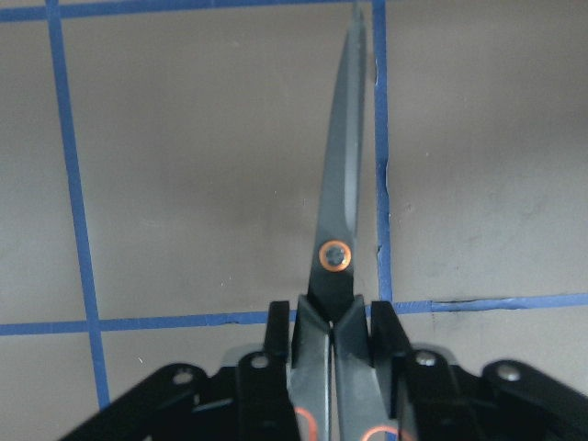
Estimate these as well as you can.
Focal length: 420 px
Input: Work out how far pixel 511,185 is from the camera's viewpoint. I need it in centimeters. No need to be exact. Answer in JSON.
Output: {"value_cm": 34}
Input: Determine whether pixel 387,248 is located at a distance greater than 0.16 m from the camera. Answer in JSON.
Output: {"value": true}
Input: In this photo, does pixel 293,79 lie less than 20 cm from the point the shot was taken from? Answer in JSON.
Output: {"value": false}
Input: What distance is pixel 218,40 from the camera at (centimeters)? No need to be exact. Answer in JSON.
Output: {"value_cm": 33}
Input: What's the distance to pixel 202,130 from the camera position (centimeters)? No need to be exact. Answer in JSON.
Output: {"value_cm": 34}
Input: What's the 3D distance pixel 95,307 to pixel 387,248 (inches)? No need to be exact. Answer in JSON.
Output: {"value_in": 10}
